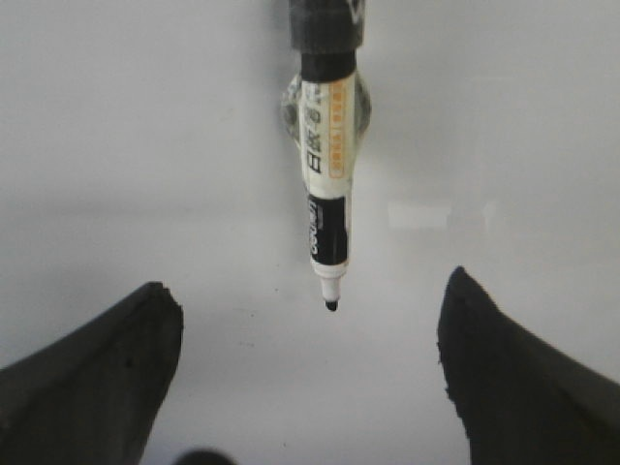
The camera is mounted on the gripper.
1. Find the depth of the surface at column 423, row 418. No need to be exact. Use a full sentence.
The surface at column 423, row 418 is at a depth of 29 cm.
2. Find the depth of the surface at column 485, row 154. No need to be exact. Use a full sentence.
The surface at column 485, row 154 is at a depth of 18 cm.
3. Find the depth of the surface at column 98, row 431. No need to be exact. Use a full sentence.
The surface at column 98, row 431 is at a depth of 8 cm.
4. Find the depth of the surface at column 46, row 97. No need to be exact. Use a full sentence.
The surface at column 46, row 97 is at a depth of 16 cm.
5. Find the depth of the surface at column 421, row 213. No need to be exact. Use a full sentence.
The surface at column 421, row 213 is at a depth of 19 cm.
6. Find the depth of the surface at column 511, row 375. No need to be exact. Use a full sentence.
The surface at column 511, row 375 is at a depth of 8 cm.
